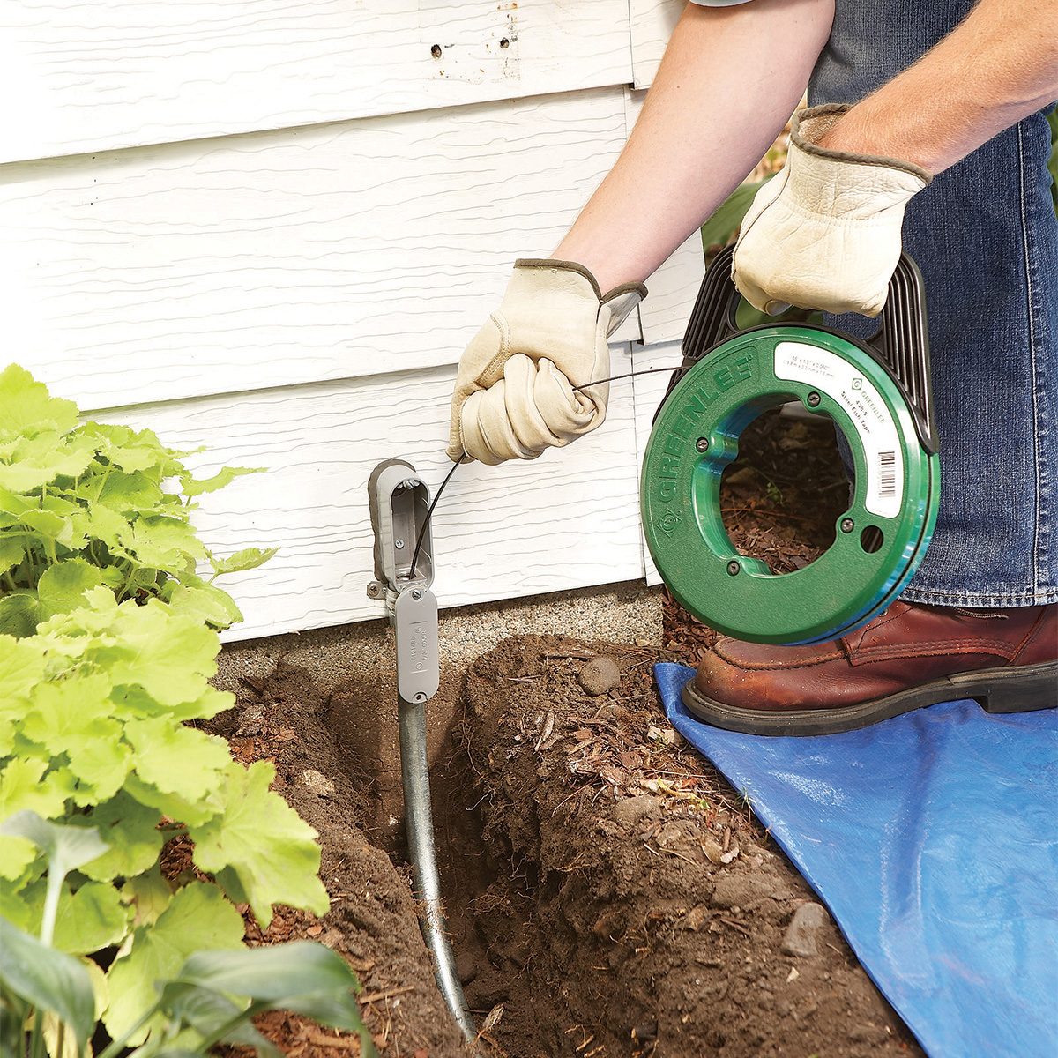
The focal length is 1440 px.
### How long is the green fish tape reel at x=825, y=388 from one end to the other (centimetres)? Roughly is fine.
It's 32 centimetres long.

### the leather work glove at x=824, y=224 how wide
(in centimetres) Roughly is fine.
That'd be about 12 centimetres.

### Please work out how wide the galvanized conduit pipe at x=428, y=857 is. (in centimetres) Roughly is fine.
Roughly 2 centimetres.

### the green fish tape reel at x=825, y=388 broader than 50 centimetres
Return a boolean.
false

